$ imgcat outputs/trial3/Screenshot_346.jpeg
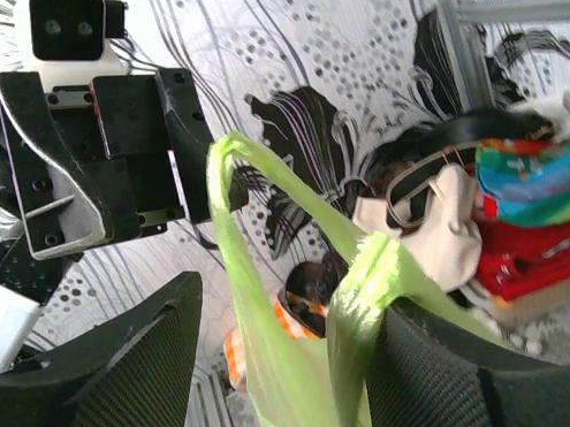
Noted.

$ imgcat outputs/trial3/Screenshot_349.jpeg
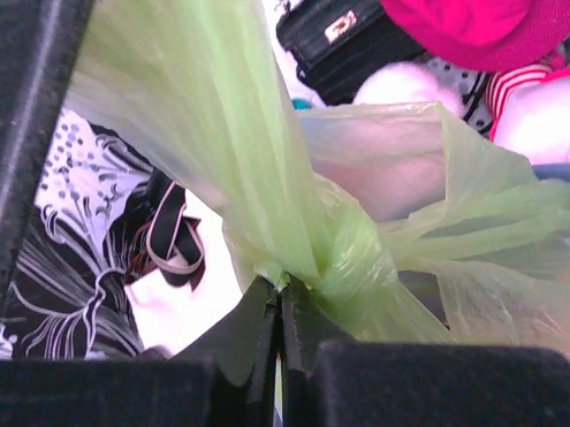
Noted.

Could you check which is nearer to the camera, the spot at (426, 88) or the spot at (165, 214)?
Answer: That would be the spot at (426, 88).
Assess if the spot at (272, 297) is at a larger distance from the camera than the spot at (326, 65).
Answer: no
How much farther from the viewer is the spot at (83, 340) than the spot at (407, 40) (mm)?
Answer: by 98 mm
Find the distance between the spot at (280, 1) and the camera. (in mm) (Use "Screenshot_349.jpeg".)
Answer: It's 581 mm away.
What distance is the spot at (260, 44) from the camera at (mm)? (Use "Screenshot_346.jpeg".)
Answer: 747 mm from the camera.
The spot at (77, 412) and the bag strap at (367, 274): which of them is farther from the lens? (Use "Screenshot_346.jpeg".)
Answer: That would be the bag strap at (367, 274).
